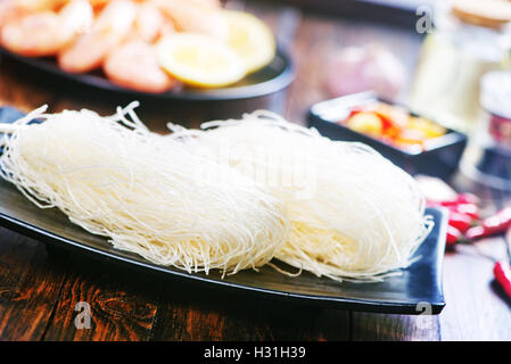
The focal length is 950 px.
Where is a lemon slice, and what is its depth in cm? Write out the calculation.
Pixel: (199, 60)
Edges: (157, 48), (245, 73)
Apparent span = sqrt((245 - 157)^2 + (73 - 48)^2) = 91 px
Actual span: about 5.4 cm
Depth = focal length * actual span / apparent span = 950 * 5.4 / 91 = 56.4 cm
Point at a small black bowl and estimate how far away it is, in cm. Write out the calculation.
Pixel: (403, 158)
Edges: (311, 108), (458, 164)
Apparent span = sqrt((458 - 311)^2 + (164 - 108)^2) = 157 px
Actual span: about 9.1 cm
Depth = focal length * actual span / apparent span = 950 * 9.1 / 157 = 55.1 cm
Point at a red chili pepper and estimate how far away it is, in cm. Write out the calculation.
Pixel: (466, 209)
Edges: (444, 206), (478, 212)
Apparent span = sqrt((478 - 444)^2 + (212 - 206)^2) = 35 px
Actual span: about 1.9 cm
Depth = focal length * actual span / apparent span = 950 * 1.9 / 35 = 51.6 cm
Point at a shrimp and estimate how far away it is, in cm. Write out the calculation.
Pixel: (137, 68)
Edges: (108, 55), (173, 85)
Apparent span = sqrt((173 - 108)^2 + (85 - 55)^2) = 72 px
Actual span: about 4.1 cm
Depth = focal length * actual span / apparent span = 950 * 4.1 / 72 = 54.1 cm
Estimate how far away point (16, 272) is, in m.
0.41
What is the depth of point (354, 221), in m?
0.42
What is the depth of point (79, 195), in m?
0.42
